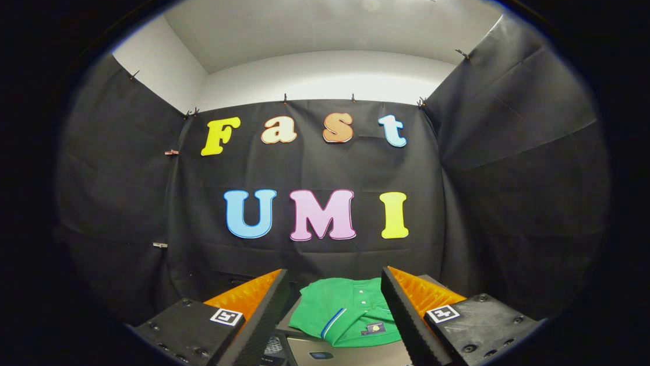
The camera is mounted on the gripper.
[INFO] measured depth of the folded green polo shirt at (345, 316) (metres): 0.30
[INFO] range offset the white wall at (319, 77) behind point (355, 118) (metres): 0.20
[INFO] point (363, 260) or point (210, 154) farther away: point (210, 154)
[INFO] true distance point (363, 260) to the white wall at (319, 77) (metres): 1.67
[INFO] Euclidean distance point (283, 122) to the folded green polo shirt at (345, 316) (metres): 1.29
